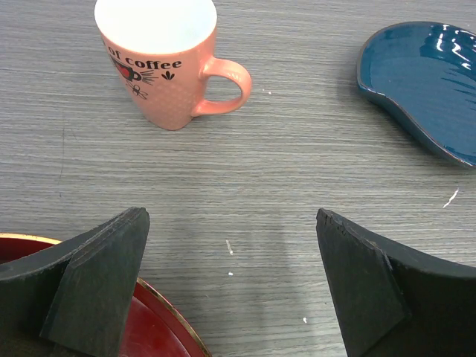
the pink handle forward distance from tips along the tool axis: 86mm
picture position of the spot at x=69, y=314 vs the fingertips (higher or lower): lower
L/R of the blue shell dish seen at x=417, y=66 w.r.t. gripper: right
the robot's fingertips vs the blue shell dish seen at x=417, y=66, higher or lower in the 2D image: lower
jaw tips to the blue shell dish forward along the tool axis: 178mm
